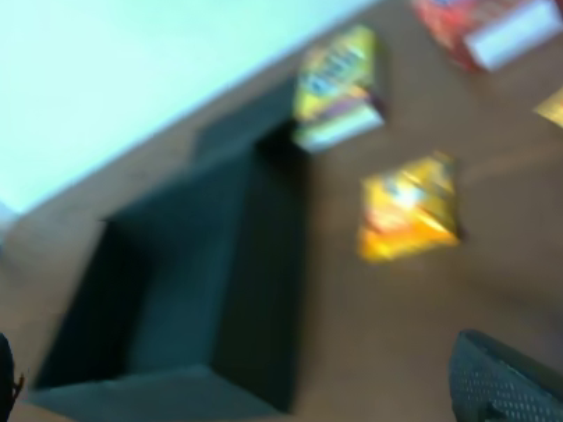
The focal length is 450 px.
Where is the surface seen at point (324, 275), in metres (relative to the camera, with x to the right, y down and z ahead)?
(0.030, 0.047, 0.342)

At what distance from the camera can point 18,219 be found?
1.014 metres

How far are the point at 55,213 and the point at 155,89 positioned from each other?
0.336 m

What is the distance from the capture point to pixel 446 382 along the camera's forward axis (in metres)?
0.247

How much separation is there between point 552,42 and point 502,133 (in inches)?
3.41

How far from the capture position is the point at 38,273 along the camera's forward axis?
0.706 metres

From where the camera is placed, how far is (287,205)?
37.7cm

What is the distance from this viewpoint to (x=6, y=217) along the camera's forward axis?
104.8cm

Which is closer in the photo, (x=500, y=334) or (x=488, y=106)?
(x=500, y=334)

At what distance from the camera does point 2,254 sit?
0.912m

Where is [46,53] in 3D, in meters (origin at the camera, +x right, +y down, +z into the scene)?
(-0.403, -0.271, 0.726)

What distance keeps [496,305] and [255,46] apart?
20.90 inches

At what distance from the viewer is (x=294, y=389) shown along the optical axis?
0.971ft

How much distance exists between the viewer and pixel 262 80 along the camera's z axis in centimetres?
62.7

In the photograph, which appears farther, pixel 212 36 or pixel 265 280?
pixel 212 36

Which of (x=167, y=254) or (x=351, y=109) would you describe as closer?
(x=351, y=109)

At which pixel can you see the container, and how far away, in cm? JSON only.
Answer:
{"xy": [187, 288], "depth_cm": 42.5}

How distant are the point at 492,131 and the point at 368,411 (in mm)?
206
